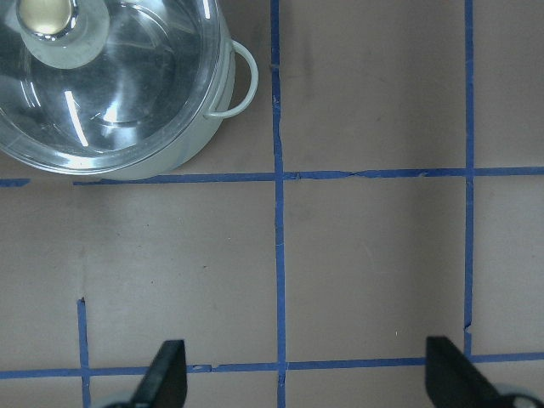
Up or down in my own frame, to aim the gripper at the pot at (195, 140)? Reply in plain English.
Go up.
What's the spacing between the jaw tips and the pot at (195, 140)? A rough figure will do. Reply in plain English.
The gap is 27 cm.
